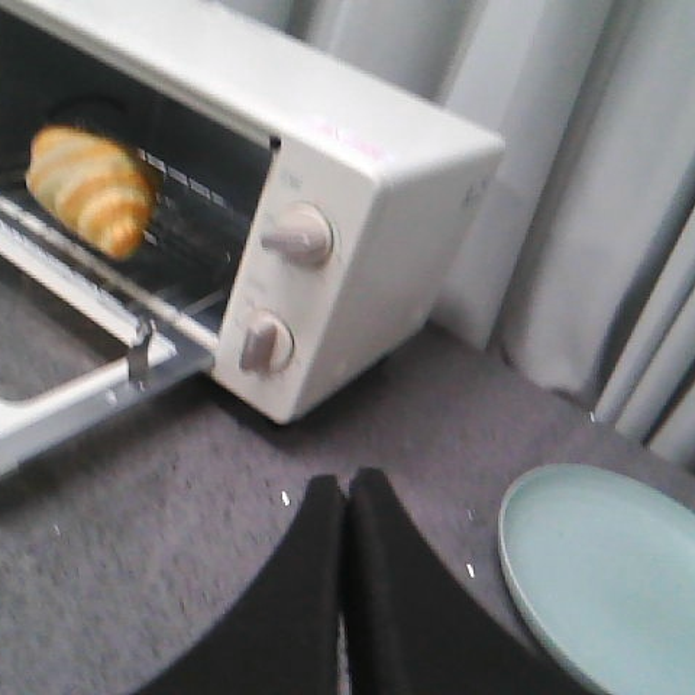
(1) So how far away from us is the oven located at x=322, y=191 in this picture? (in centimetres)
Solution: About 38.2 cm.
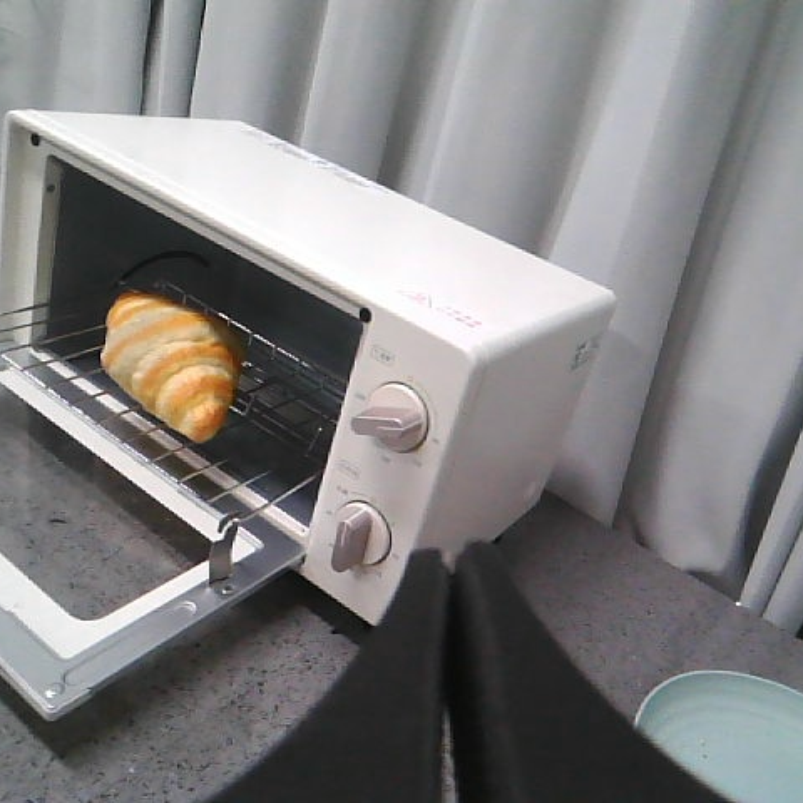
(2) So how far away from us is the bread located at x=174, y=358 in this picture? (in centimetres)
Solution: About 48.9 cm.
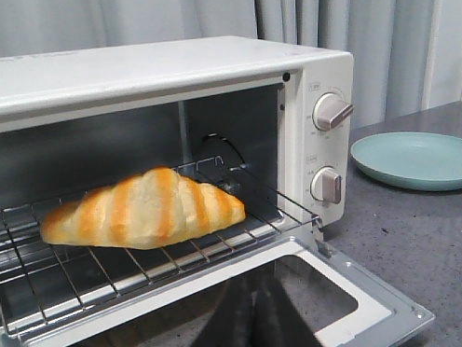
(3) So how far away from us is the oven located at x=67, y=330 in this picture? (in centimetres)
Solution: About 32.9 cm.
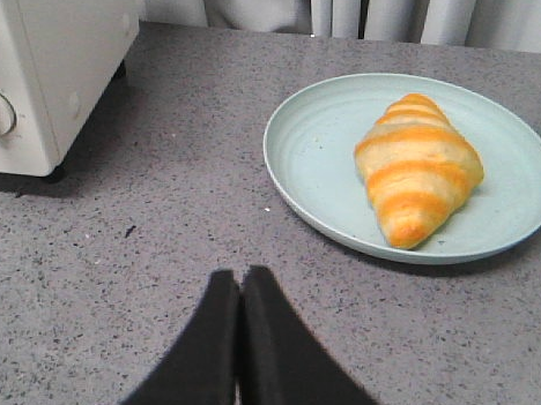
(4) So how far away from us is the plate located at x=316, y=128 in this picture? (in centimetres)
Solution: About 45.8 cm.
